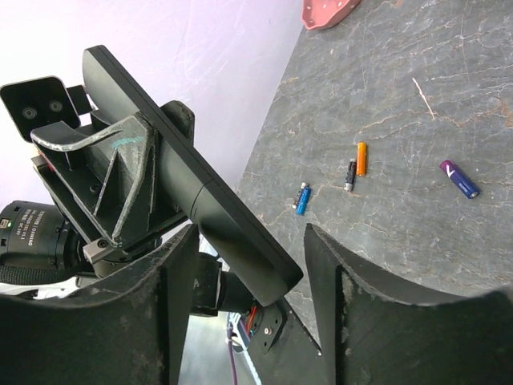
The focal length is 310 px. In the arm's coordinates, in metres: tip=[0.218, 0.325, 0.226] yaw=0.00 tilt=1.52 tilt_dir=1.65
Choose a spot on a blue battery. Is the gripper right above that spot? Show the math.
Blue battery: at (460, 180)
Going straight down, the gripper lands at: (250, 231)
Error right in the picture ~ 0.025 m
Error up in the picture ~ 0.093 m
Picture right, in the arm's axes = (cos(yaw), sin(yaw)) = (cos(0.00), sin(0.00)) = (1.000, 0.000)
Picture up, in the arm's axes = (-sin(yaw), cos(yaw)) = (0.000, 1.000)
Move = error right * picture right + error up * picture up = 0.025 * (1.000, 0.000) + 0.093 * (0.000, 1.000) = (0.025, 0.093) m
New position = tip + move = (0.218, 0.325) + (0.025, 0.093) = (0.243, 0.418) m
Length of the move = sqrt(0.025**2 + 0.093**2) = 0.096 m
Lined up (within 0.02 m)? 0.096 >= 0.02, so no
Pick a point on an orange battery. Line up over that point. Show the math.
Orange battery: at (362, 147)
Going straight down, the gripper lands at: (250, 231)
Error right in the picture ~ -0.060 m, ignoring height (the point only appears right of the landing spot because of the viewpoint)
Error up in the picture ~ 0.198 m
Picture right, in the arm's axes = (cos(yaw), sin(yaw)) = (cos(0.00), sin(0.00)) = (1.000, 0.000)
Picture up, in the arm's axes = (-sin(yaw), cos(yaw)) = (0.000, 1.000)
Move = error right * picture right + error up * picture up = -0.060 * (1.000, 0.000) + 0.198 * (0.000, 1.000) = (-0.060, 0.198) m
New position = tip + move = (0.218, 0.325) + (-0.060, 0.198) = (0.158, 0.523) m
Length of the move = sqrt((-0.060)**2 + 0.198**2) = 0.207 m
Lined up to begin with (within 0.02 m)? 0.207 >= 0.02, so no
